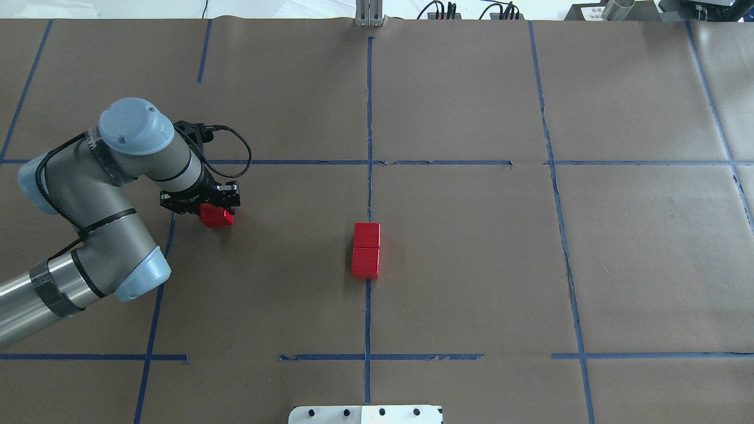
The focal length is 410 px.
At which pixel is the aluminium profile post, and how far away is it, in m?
(369, 13), 0.992 m
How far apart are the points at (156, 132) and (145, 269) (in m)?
0.183
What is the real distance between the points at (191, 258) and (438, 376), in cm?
52.7
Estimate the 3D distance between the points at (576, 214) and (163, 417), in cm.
87.3
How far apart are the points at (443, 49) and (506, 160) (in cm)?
32.9
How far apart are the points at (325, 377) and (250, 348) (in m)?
0.148
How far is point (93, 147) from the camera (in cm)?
52.6
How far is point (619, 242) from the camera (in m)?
0.836
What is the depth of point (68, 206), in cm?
52.7
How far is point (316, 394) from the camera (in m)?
0.733
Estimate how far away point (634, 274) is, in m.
0.816
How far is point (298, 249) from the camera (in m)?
0.828
